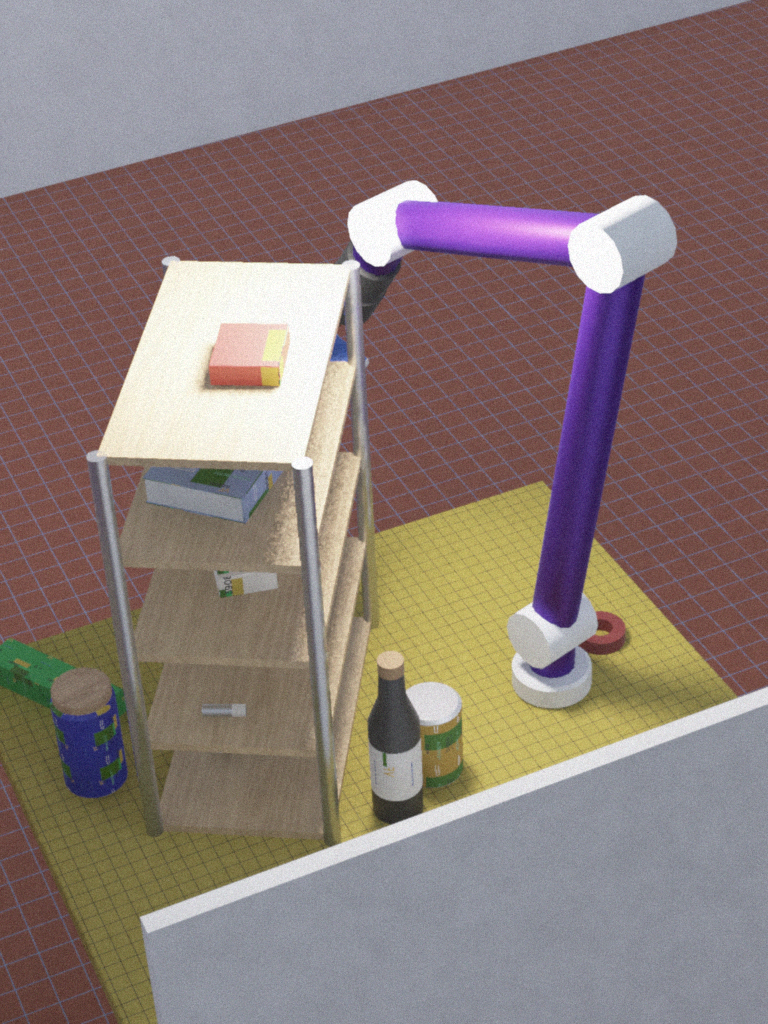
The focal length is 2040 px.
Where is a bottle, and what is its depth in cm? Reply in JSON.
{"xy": [394, 745], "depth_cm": 230.2}
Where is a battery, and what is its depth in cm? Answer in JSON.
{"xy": [223, 710], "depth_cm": 232.0}
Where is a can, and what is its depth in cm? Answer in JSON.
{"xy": [439, 732], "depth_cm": 236.7}
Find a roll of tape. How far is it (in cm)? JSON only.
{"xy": [607, 640], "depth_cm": 259.5}
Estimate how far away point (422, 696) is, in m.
2.39
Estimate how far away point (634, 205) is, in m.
2.09
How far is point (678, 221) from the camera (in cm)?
485.6
